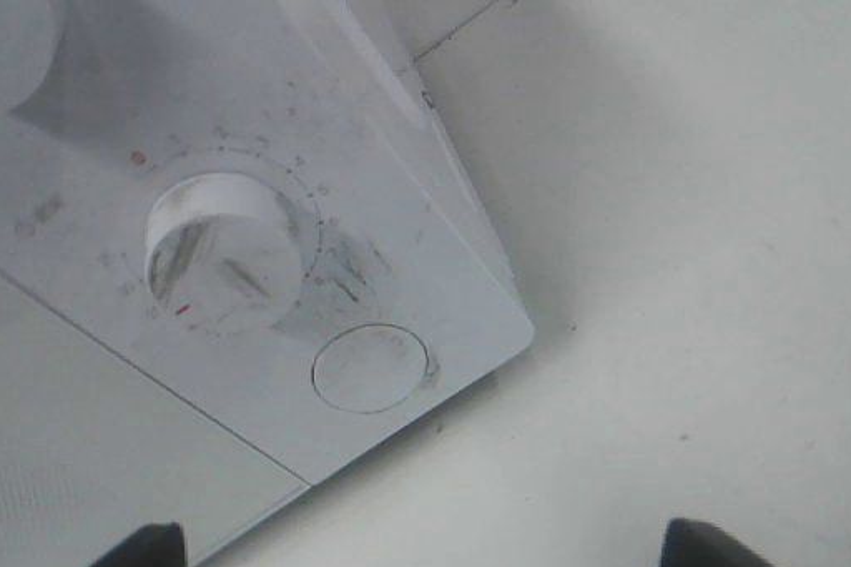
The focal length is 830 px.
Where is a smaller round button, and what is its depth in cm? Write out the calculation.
Pixel: (369, 369)
Opposite edges: (319, 394), (421, 343)
Apparent size = sqrt((421 - 319)^2 + (394 - 343)^2) = 114 px
Physical size: about 3.5 cm
Distance = focal length * physical size / apparent size = 830 * 3.5 / 114 = 25.5 cm
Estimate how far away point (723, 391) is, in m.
0.234
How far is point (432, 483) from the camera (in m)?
0.276
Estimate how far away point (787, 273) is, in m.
0.244
